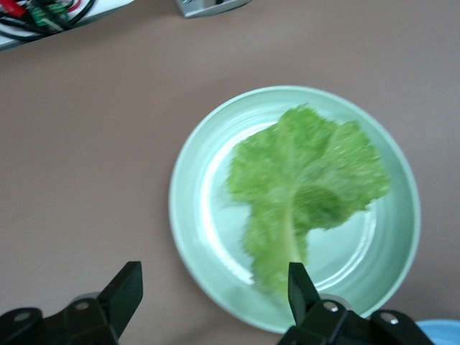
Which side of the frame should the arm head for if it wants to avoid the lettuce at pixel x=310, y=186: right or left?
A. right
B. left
B.
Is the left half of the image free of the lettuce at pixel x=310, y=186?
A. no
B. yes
B.
